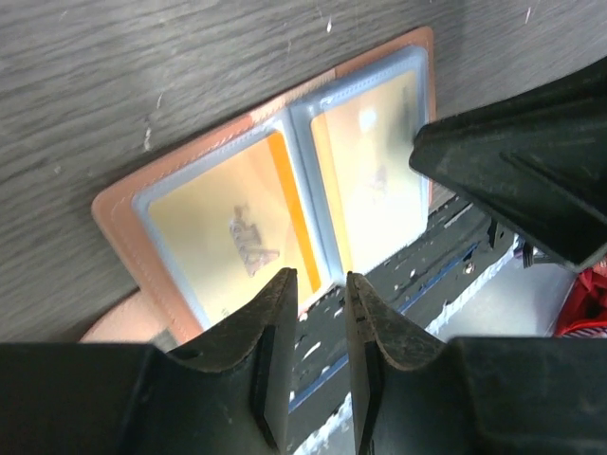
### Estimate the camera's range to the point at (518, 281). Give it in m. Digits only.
0.437

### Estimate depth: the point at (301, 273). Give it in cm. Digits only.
18.4

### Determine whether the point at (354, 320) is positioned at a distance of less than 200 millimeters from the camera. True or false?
True

